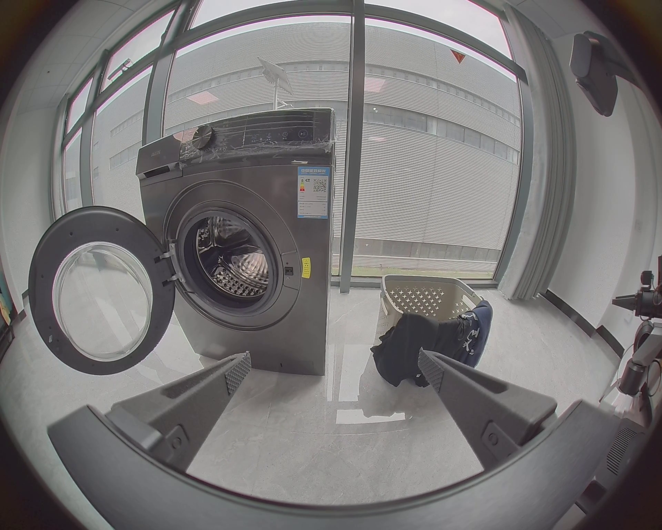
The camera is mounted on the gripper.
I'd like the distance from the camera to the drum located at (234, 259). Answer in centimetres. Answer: Around 75.4 centimetres
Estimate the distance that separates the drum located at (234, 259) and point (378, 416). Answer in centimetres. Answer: Around 84.7 centimetres
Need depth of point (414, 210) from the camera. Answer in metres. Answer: Around 1.123 metres
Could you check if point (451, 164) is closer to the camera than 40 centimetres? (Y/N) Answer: N
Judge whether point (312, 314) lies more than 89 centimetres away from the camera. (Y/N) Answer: N
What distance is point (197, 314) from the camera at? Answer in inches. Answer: Around 20.8 inches
